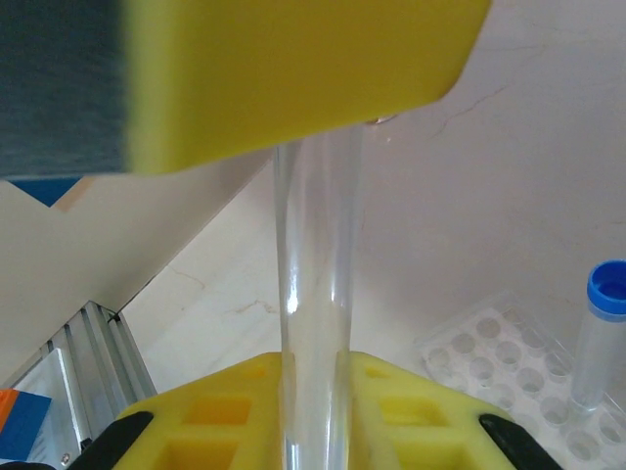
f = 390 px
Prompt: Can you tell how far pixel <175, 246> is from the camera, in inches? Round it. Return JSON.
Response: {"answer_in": 22}

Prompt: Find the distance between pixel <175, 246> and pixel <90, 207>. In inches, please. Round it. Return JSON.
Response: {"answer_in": 5}

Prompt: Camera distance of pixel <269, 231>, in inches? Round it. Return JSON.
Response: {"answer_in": 18}

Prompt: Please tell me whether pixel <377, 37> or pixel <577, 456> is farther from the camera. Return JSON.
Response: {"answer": "pixel <577, 456>"}

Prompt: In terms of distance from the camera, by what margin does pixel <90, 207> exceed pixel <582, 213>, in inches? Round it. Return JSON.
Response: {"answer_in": 7}

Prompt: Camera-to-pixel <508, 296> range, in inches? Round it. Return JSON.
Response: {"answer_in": 11}

